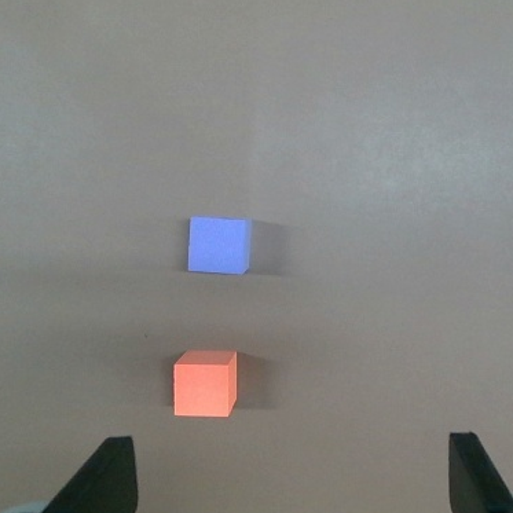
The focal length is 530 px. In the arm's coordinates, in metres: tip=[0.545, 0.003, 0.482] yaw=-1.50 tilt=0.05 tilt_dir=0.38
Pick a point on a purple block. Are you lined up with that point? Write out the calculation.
Purple block: pixel (217, 246)
Going straight down, the gripper lands at: (321, 270)
Error right in the image: about -0.111 m
Error up in the image: about 0.035 m
Image right, in the arm's axes = (cos(yaw), sin(yaw)) = (cos(-1.50), sin(-1.50)) = (0.071, -0.997)
Image up, in the arm's axes = (-sin(yaw), cos(yaw)) = (0.997, 0.071)
Move = error right * image right + error up * image up = -0.111 * (0.071, -0.997) + 0.035 * (0.997, 0.071) = (0.027, 0.113) m
Target = tip + move = (0.545, 0.003) + (0.027, 0.113) = (0.572, 0.116) m
Distance to move = sqrt(0.027^2 + 0.113^2) = 0.116 m
Lined up (within 0.02 m)? 0.116 >= 0.02, so no
